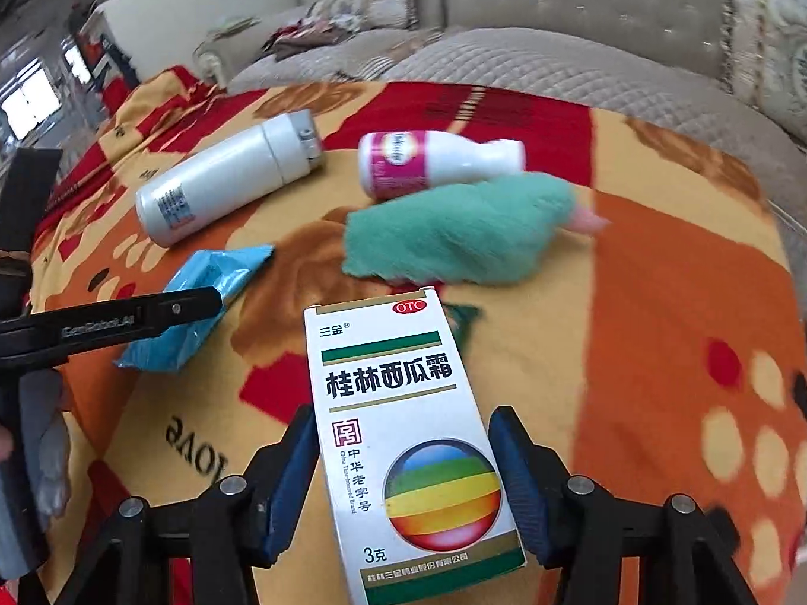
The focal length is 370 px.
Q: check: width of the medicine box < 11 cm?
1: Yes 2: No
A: 1
